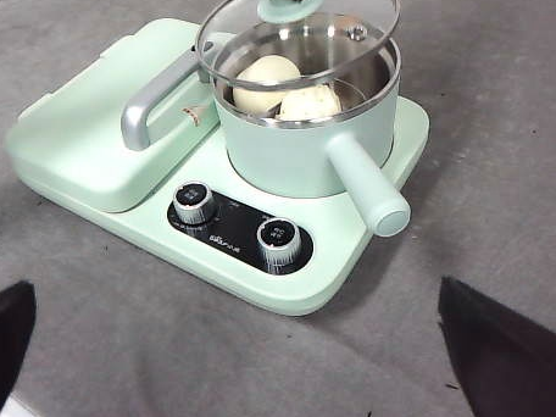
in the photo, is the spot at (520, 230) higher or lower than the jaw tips higher
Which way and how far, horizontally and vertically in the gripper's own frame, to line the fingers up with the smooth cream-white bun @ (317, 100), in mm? 63 mm right, then 35 mm down
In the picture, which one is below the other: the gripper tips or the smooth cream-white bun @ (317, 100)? the gripper tips
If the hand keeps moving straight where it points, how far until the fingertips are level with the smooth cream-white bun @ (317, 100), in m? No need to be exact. about 0.31 m
